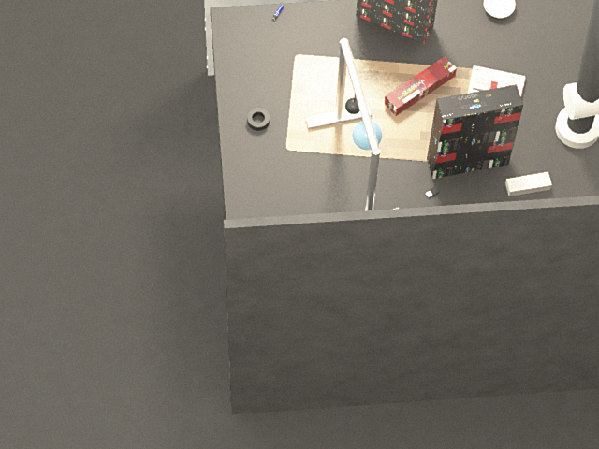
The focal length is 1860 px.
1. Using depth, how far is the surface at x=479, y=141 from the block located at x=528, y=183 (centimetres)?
About 18 centimetres
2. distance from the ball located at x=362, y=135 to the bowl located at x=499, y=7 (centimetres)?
About 75 centimetres
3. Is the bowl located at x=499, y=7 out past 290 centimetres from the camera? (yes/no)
Yes
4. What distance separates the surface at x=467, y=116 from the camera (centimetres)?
About 425 centimetres
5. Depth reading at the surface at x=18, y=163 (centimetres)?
About 520 centimetres
